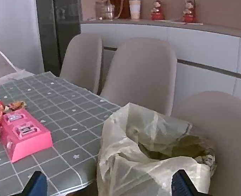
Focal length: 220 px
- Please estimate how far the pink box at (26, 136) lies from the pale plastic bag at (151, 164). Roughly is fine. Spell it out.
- Twenty-seven centimetres
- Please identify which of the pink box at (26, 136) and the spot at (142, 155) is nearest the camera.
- The spot at (142, 155)
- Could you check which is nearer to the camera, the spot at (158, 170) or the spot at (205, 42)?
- The spot at (158, 170)
